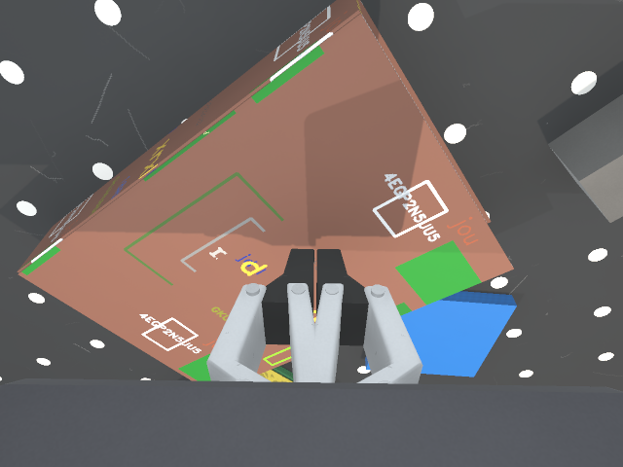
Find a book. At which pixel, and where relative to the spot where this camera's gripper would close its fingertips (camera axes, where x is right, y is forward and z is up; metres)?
[271, 194], offset (-0.018, 0.001, 0.030)

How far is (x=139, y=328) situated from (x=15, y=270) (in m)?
0.092

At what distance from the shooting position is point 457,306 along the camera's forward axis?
0.819 ft

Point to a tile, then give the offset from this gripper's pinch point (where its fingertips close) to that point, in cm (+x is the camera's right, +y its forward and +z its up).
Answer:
(458, 331), offset (9.0, 9.7, -4.6)

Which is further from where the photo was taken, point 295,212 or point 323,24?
point 295,212

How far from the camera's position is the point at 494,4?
0.509ft

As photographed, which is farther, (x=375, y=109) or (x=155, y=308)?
(x=155, y=308)

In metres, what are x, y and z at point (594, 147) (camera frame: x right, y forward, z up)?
(0.114, 0.171, 0.035)

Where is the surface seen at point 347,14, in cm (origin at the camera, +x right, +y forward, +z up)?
(1.1, 13.2, 6.8)

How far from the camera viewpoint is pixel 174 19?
16.1 centimetres

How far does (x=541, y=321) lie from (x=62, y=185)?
0.287 m

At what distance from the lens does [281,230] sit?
180 millimetres

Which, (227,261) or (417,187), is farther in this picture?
(227,261)

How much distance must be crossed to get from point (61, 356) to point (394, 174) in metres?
0.280

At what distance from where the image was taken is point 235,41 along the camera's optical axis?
6.51 inches

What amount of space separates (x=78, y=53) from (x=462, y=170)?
0.173 metres

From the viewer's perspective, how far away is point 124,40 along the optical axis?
0.166 meters

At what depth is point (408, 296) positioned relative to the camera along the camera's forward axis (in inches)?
8.06

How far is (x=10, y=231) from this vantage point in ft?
0.756
